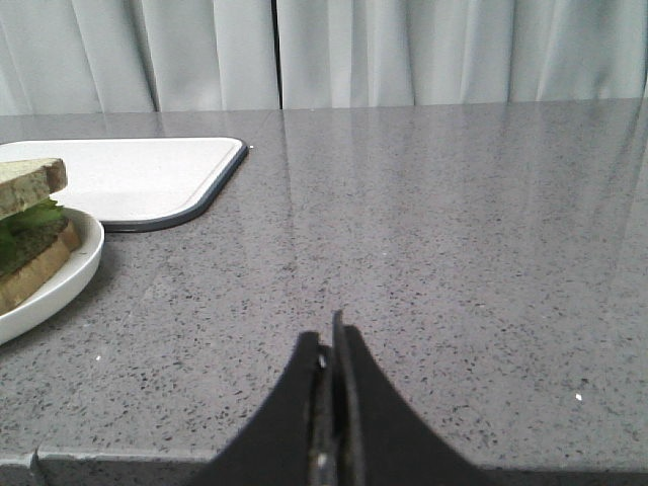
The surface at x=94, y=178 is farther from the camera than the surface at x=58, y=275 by 0.16 m.
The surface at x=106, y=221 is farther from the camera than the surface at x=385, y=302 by 0.10 m.
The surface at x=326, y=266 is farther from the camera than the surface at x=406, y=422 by 0.25 m.
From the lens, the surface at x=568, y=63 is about 0.71 m away.
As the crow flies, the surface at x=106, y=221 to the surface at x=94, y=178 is 0.12 m.
